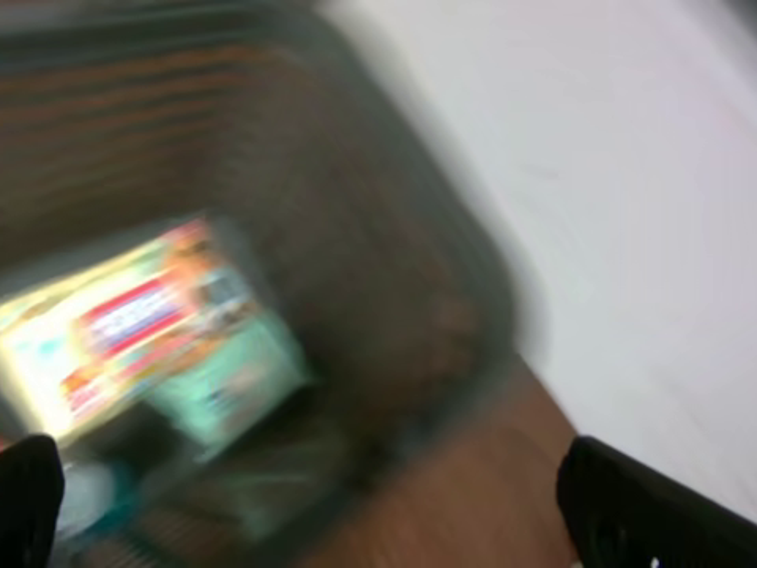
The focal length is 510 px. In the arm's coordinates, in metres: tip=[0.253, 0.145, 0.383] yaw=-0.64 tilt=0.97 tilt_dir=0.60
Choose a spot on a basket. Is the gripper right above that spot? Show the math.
Basket: pixel (33, 125)
Where the gripper would land: (105, 507)
Error right in the picture ≈ -0.090 m
Error up in the picture ≈ 0.201 m
Picture right, in the arm's axes = (cos(yaw), sin(yaw)) = (cos(-0.64), sin(-0.64)) = (0.802, -0.597)
Picture up, in the arm's axes = (-sin(yaw), cos(yaw)) = (0.597, 0.802)
Move = error right × picture right + error up × picture up = -0.090 × (0.802, -0.597) + 0.201 × (0.597, 0.802) = (0.048, 0.215) m
Target = tip + move = (0.253, 0.145) + (0.048, 0.215) = (0.301, 0.360) m
Distance to move = √(0.048² + 0.215²) = 0.220 m
Lined up (within 0.02 m)? 0.220 ≥ 0.02, so no
